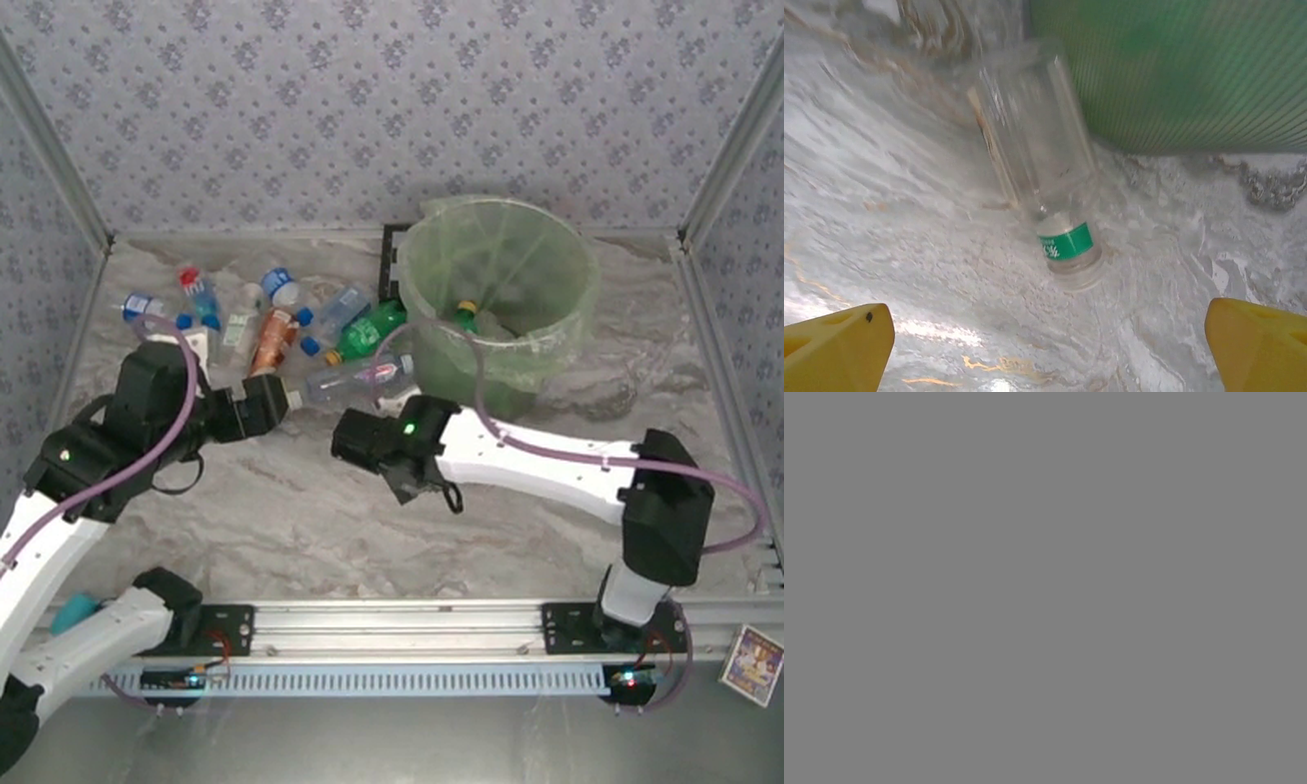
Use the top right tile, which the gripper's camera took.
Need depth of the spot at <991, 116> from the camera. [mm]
around 177 mm
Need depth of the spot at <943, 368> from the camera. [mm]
around 222 mm
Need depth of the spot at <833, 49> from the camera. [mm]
around 189 mm
